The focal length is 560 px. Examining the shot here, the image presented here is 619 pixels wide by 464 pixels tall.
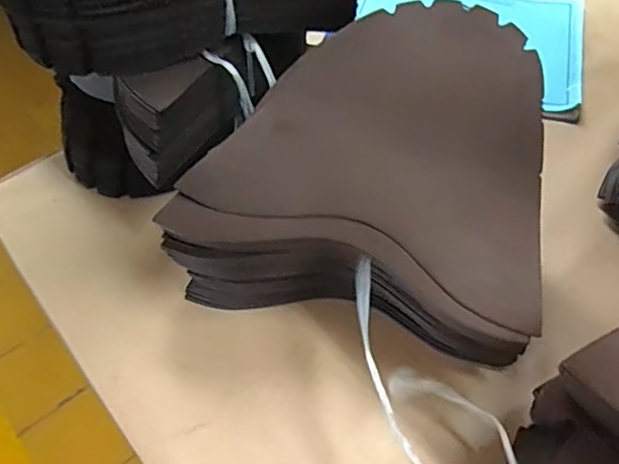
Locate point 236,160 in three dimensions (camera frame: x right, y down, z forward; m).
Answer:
(-0.050, -0.051, 0.412)

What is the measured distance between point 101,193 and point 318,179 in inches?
9.82

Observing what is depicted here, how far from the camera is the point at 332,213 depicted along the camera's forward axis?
1.333 ft

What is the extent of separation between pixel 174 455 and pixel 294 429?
84 mm

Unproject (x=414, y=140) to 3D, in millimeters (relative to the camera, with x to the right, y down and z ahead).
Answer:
(78, -68, 409)

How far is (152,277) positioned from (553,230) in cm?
35.3

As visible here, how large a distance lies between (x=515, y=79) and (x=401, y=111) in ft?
0.28

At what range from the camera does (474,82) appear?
1.328 feet

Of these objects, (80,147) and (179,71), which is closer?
(179,71)

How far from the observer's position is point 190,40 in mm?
444

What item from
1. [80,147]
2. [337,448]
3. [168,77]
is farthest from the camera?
[80,147]

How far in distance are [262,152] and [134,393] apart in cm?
20.2

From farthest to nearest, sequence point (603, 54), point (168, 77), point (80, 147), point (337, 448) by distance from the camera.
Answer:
point (603, 54) → point (80, 147) → point (168, 77) → point (337, 448)

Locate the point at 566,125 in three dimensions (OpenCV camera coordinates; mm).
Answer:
(265, -110, 547)

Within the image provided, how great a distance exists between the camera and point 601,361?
27.8 centimetres

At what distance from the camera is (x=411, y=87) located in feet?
1.37

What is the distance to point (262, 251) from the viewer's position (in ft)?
1.38

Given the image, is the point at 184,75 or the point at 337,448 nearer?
the point at 337,448

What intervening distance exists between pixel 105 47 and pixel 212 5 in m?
0.08

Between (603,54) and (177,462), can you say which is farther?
(603,54)

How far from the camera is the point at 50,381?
1262 millimetres

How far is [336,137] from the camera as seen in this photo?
41.9cm

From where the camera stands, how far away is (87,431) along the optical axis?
118.3cm
